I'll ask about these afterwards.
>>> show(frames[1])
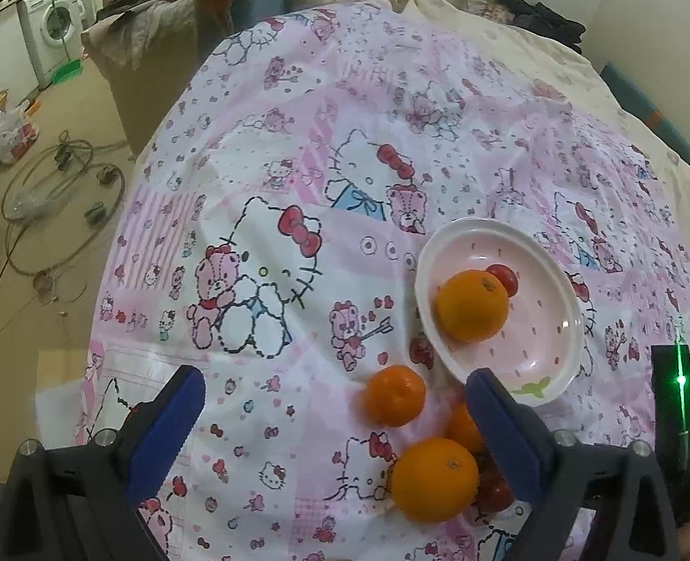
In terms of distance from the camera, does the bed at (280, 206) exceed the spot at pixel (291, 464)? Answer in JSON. {"result": true}
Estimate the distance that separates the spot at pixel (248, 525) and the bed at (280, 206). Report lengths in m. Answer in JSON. {"result_m": 0.248}
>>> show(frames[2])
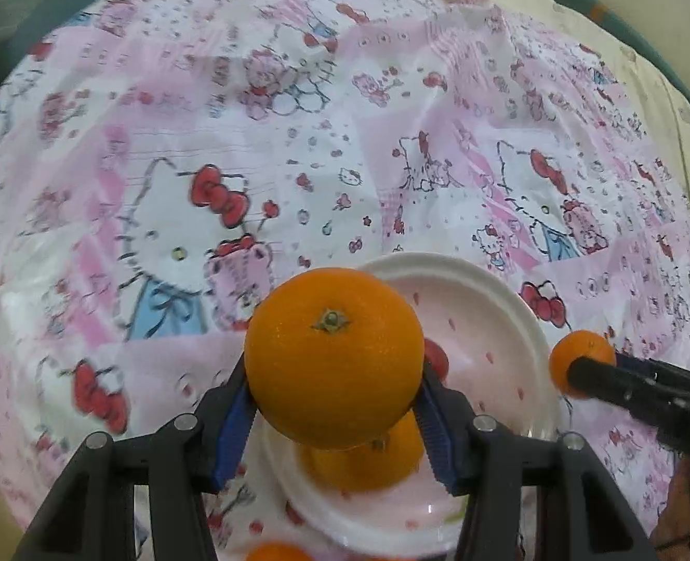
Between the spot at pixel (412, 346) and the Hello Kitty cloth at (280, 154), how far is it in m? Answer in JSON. {"result_m": 0.188}
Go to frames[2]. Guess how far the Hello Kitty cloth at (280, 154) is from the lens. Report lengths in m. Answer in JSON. {"result_m": 0.227}
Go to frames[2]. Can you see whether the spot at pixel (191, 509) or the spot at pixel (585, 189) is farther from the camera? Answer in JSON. {"result": "spot at pixel (585, 189)"}
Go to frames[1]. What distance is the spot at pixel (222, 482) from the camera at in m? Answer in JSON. {"result_m": 0.162}
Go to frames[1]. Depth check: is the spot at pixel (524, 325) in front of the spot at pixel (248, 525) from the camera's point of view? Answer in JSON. {"result": false}
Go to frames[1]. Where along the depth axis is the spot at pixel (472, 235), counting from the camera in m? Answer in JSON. {"result_m": 0.316}
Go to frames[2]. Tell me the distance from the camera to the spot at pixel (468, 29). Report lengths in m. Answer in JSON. {"result_m": 0.308}
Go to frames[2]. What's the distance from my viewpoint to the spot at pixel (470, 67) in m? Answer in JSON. {"result_m": 0.300}
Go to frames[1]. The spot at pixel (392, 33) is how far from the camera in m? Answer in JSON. {"result_m": 0.510}
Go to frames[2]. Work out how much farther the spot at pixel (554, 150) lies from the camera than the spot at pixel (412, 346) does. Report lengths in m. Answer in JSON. {"result_m": 0.196}
